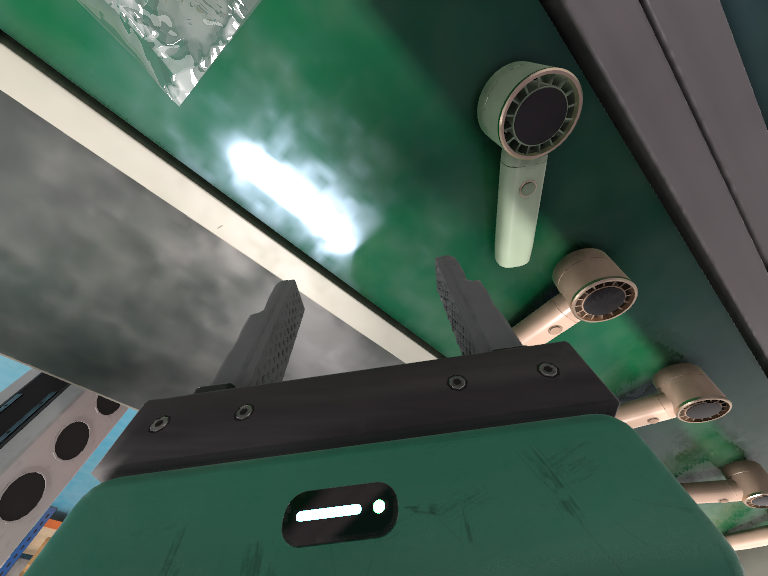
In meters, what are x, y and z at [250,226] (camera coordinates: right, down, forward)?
(-0.118, -0.054, 0.270)

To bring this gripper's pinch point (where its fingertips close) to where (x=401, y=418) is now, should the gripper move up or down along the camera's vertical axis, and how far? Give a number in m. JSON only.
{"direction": "down", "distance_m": 0.030}

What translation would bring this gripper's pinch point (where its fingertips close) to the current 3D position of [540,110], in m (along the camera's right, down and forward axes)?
(0.109, -0.112, 0.031)

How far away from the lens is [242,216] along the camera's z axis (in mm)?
267

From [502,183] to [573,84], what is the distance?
0.072 metres

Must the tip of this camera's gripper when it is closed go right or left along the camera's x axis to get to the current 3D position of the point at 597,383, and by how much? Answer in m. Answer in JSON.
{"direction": "right", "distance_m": 0.054}

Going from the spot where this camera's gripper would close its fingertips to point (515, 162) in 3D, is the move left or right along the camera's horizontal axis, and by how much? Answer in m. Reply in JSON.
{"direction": "right", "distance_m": 0.104}

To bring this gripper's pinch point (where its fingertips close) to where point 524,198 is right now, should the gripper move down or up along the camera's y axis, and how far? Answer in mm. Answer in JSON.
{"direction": "up", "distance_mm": 68}

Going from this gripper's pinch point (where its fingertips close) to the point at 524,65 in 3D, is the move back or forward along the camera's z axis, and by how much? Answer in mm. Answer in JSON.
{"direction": "forward", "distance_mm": 38}

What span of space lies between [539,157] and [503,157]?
2.6 cm

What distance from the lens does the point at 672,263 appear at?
31.9 centimetres

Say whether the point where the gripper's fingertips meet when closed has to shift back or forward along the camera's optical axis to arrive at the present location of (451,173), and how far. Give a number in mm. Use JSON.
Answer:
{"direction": "forward", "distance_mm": 101}

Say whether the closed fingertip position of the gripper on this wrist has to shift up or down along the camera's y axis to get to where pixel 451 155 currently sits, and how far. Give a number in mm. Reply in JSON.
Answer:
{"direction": "up", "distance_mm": 110}

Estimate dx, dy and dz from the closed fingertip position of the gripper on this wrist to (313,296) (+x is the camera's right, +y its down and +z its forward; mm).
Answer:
(-62, 11, 144)

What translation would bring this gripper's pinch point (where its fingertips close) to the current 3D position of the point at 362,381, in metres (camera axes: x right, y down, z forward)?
(0.004, 0.025, -0.090)

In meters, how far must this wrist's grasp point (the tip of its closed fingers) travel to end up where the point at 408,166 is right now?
0.143

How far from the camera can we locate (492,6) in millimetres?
211

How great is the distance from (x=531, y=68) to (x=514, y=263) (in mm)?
149

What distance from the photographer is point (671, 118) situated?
240 millimetres

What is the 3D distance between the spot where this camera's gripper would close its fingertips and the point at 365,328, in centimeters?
17.3
